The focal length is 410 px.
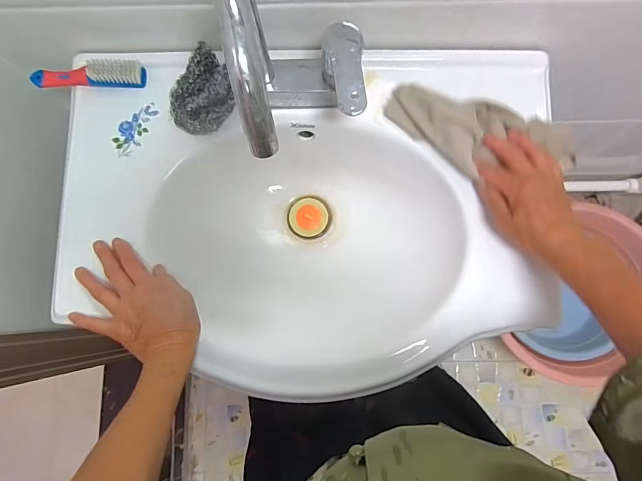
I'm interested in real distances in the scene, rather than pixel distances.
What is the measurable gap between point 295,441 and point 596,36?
119.2cm

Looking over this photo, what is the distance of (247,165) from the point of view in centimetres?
58.6

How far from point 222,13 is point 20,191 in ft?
1.694

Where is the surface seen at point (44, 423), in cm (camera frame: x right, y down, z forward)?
(-71.1, 47.2, 106.3)

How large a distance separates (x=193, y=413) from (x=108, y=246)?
835 millimetres

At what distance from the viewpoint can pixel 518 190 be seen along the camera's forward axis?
448mm

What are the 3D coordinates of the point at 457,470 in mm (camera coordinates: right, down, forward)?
(83, 139, 250)

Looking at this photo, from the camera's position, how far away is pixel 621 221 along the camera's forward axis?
105.4 centimetres

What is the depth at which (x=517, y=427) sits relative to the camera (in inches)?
44.85

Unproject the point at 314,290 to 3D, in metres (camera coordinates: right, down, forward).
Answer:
(-0.010, 0.074, 0.611)

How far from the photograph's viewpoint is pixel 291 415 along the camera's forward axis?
1.970 feet

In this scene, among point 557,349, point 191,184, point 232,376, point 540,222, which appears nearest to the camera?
point 540,222

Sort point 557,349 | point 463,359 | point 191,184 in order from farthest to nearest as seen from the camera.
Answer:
1. point 463,359
2. point 557,349
3. point 191,184

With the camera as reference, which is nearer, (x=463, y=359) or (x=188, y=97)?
(x=188, y=97)

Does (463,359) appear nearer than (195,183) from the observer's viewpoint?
No

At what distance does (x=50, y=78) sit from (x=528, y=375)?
1.245m

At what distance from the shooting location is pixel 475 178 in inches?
19.22

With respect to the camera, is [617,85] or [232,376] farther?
[617,85]

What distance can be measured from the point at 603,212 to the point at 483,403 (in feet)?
1.992

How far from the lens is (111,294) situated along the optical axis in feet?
1.555

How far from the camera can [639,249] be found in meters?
1.039

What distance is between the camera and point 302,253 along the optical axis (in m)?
0.619

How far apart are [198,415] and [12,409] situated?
0.446 m
